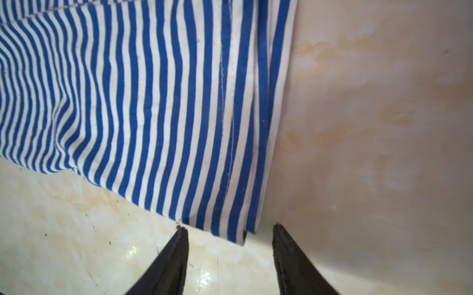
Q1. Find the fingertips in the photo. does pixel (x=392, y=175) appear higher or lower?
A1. higher

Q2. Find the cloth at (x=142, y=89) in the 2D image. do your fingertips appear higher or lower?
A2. lower

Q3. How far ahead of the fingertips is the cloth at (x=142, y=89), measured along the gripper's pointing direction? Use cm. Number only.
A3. 4.2

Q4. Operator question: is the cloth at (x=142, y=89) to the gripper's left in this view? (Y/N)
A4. Y

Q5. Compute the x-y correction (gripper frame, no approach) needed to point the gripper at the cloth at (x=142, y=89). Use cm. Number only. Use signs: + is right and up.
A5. (-5.2, 6.8)

